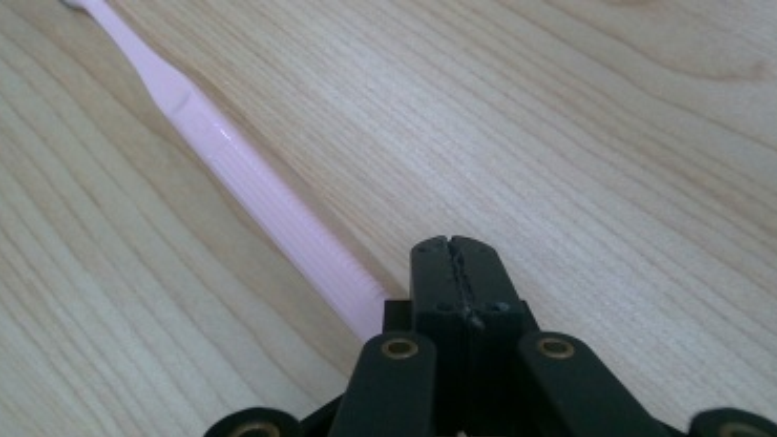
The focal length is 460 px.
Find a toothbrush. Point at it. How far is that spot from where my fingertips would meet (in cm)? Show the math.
Where the fingertips would meet: pixel (449, 278), depth ≈ 11.2 cm
Toothbrush: pixel (349, 288), depth ≈ 11.6 cm
Forward = object depth - fingertip depth = 11.6 - 11.2 = 0.4 cm
Right of the fingertips ≈ -2.5 cm
Down from the fingertips ≈ 0.3 cm
Straight-line distance = sqrt(forward^2 + right^2 + down^2) = sqrt(0.4^2 + (-2.5)^2 + 0.3^2) = 2.5 cm
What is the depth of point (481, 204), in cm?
11.6
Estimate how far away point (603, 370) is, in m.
0.07
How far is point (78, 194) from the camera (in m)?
0.13
